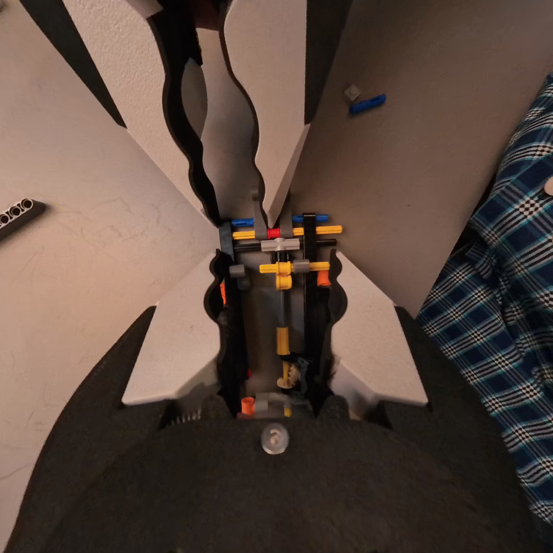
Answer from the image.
(1) Which one is closer up, the surface at (100, 340) or the surface at (208, 299)?
Solution: The surface at (208, 299).
(2) Which one is closer up, the surface at (192, 40) or the surface at (223, 272)?
Solution: The surface at (192, 40).
(3) Which one is closer up, the surface at (4, 454) or the surface at (420, 345)?
Solution: The surface at (420, 345).
(4) Looking at this photo, what's the depth of the surface at (222, 35)? Measure in inches.
Solution: 2.8 inches.
(5) Checking: how far is the surface at (192, 40) from the surface at (420, 345)? Measure in inches.
Solution: 5.8 inches.
(6) Between the surface at (222, 35) and the surface at (208, 299), what's the distance? Measure in inches.
Solution: 3.4 inches.
